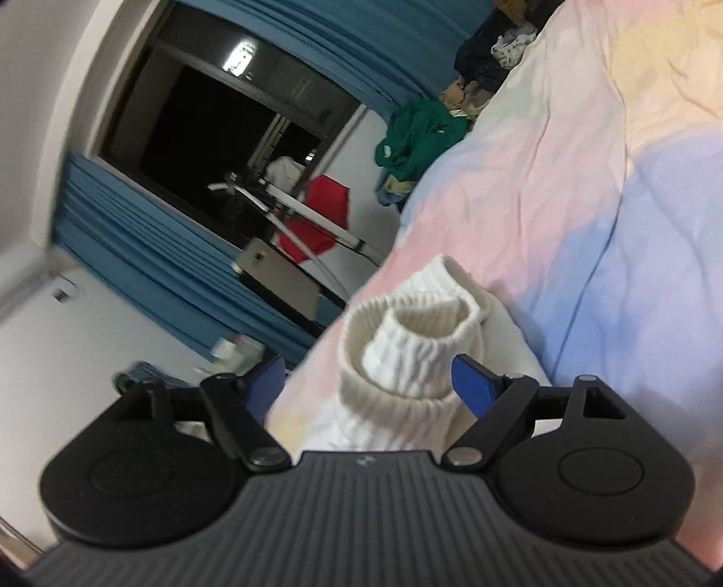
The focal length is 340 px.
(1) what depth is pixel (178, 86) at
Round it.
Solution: It's roughly 1.7 meters from the lens.
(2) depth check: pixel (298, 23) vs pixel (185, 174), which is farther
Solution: Pixel (185, 174) lies farther out.
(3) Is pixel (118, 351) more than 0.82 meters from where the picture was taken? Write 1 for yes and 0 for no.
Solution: 1
